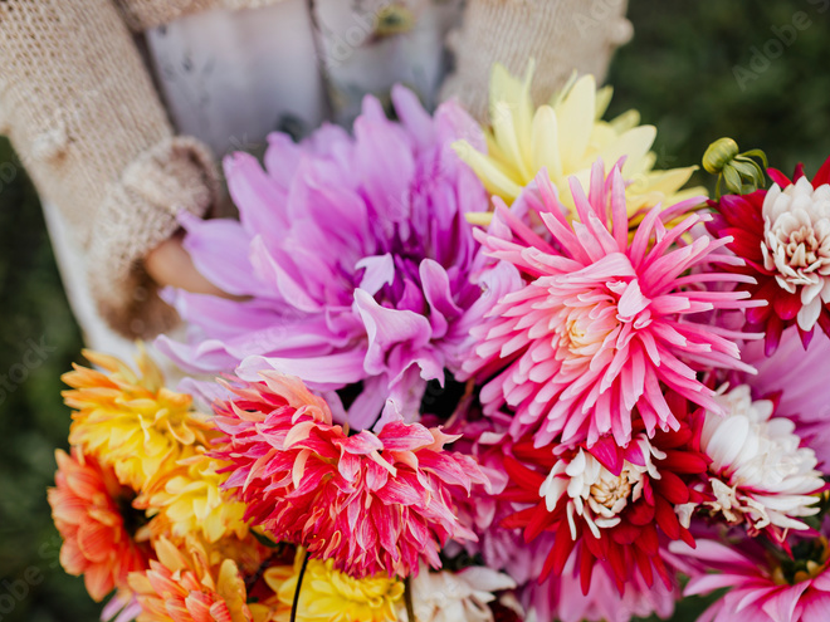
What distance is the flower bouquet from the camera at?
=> Its depth is about 44.1 centimetres.
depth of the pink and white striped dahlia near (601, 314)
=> That's 40.0 centimetres.
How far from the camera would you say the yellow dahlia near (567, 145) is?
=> The camera is 46.0 centimetres from the yellow dahlia near (567, 145).
